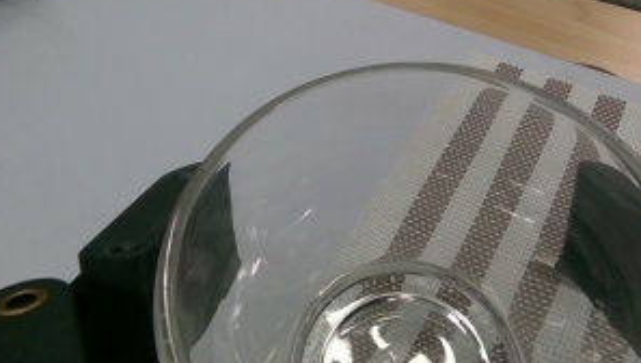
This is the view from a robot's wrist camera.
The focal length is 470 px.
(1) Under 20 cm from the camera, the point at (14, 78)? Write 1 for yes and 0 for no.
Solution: 0
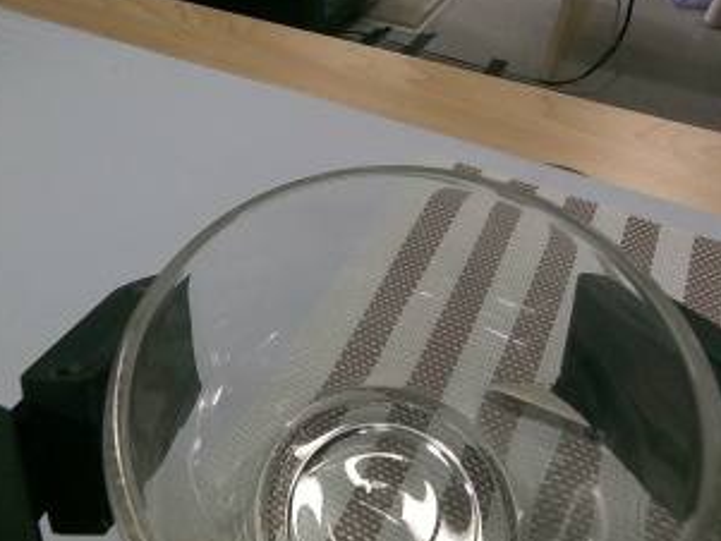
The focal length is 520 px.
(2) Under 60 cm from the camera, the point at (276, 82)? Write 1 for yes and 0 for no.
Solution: 1
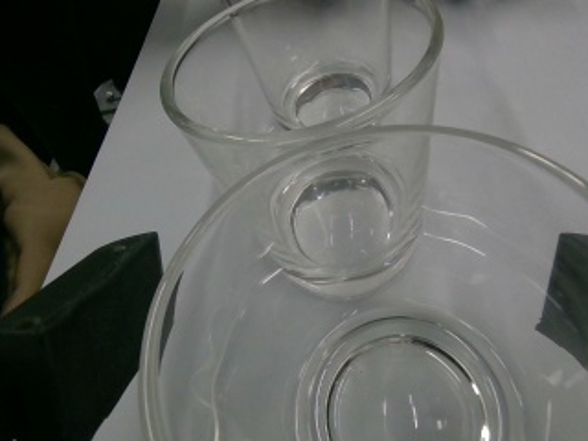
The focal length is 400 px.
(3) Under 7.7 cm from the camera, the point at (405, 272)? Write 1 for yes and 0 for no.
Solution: 0
